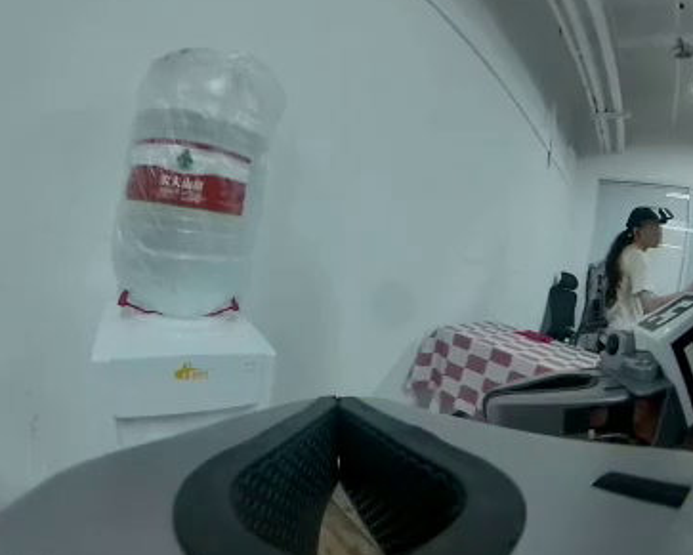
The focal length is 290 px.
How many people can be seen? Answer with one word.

One

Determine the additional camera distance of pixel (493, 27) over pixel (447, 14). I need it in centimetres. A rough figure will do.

25 cm

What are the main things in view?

Water dispenser with bottle, checkered cloth, chair, person, gripper

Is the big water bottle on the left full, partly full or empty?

The bottle is partly full of water.

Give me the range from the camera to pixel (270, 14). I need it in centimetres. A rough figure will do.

55 cm

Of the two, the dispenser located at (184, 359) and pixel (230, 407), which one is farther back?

pixel (230, 407)

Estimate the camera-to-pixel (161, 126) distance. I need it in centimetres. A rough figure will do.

34 cm

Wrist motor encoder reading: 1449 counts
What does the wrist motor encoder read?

1449 counts

